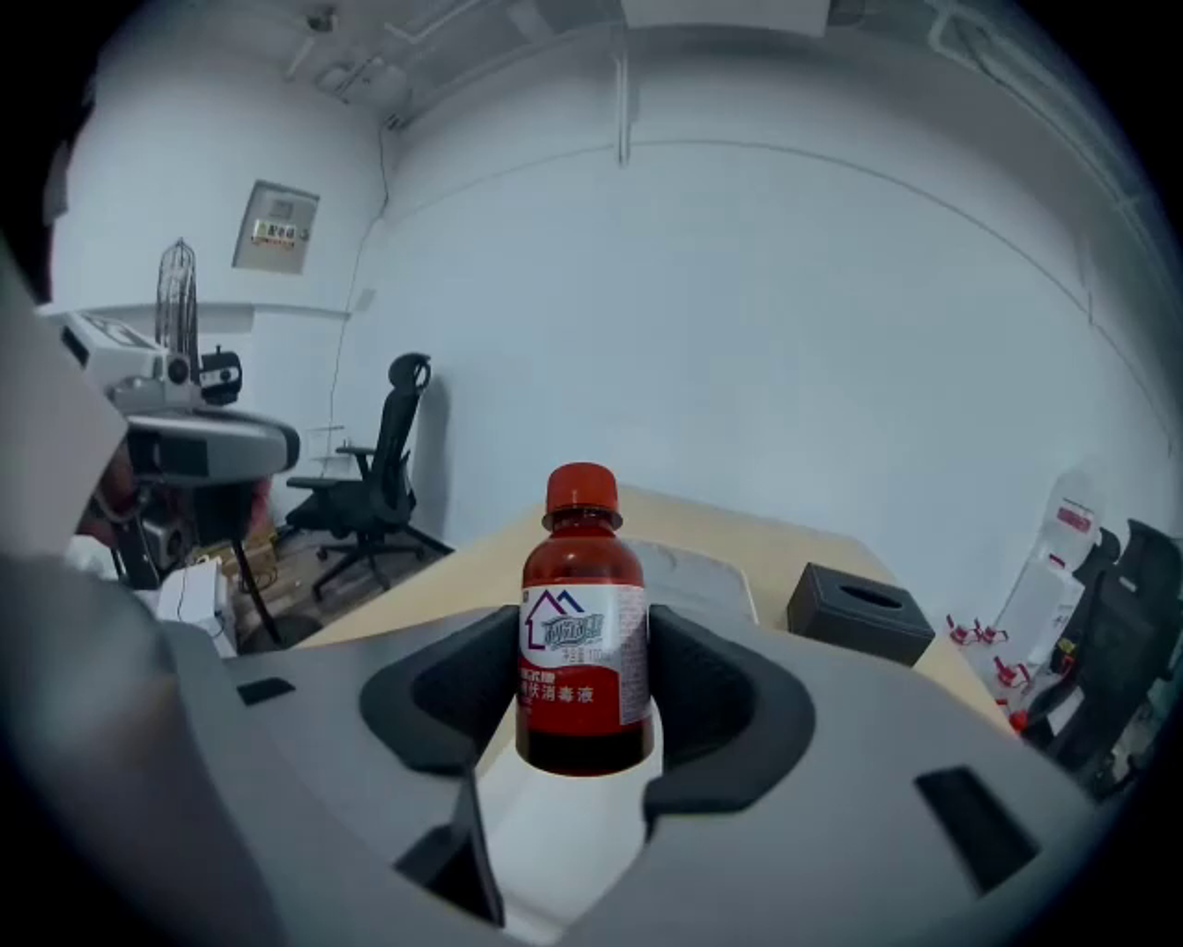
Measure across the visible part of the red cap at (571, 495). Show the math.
Actual span ≈ 2.6 cm
Opposite edges: (547, 496), (615, 494)
Span in the image = √((615 − 547)² + (496 − 494)²) = 68 px
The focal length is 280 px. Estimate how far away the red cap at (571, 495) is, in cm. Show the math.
Distance from the camera = focal length × actual span / span in the image = 280 × 2.6 / 68 = 10.7 cm
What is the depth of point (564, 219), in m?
0.910
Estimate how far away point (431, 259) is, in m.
1.189
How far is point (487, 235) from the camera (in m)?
1.046
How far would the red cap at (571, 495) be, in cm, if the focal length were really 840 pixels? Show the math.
Distance from the camera = focal length × actual span / span in the image = 840 × 2.6 / 68 = 32.1 cm
